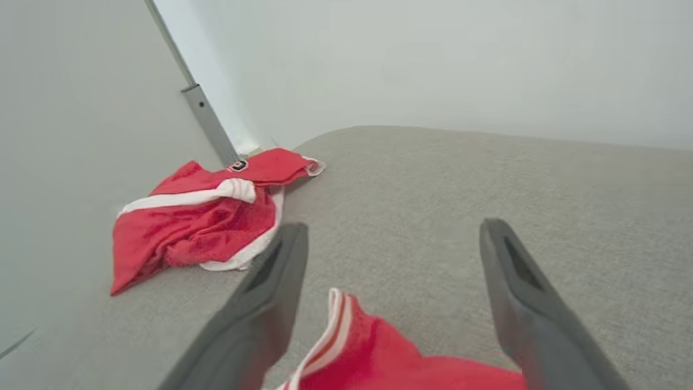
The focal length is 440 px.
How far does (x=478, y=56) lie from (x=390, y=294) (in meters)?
0.416

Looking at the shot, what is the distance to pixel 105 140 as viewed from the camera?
37.87 inches

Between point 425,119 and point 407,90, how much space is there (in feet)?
0.174

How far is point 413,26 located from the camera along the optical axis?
622mm

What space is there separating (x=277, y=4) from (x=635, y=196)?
0.721 metres

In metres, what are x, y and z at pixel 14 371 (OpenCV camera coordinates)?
(-0.270, 0.144, 0.379)

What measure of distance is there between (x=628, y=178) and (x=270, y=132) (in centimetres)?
89.7

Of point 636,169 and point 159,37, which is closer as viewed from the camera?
point 636,169

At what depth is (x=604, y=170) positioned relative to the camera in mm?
305

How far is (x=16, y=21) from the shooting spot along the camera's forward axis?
0.832m

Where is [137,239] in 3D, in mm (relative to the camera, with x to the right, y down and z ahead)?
(-179, 39, 402)

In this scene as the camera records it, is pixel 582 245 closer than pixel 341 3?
Yes

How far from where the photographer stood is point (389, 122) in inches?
30.00

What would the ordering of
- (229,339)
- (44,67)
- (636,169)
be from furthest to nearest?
1. (44,67)
2. (636,169)
3. (229,339)

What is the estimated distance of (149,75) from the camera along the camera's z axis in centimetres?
100.2

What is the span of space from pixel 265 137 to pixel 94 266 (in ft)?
1.523

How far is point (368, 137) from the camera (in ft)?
1.800

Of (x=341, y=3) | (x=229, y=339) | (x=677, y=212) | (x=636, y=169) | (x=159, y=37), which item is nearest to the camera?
(x=229, y=339)

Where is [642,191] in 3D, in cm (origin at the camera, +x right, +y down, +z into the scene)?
(20.0, -0.4, 26.8)

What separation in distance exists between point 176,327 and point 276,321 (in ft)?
0.882

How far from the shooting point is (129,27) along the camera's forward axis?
95.7 centimetres

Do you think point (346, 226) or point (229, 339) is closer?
point (229, 339)

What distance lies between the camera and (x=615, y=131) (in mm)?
474
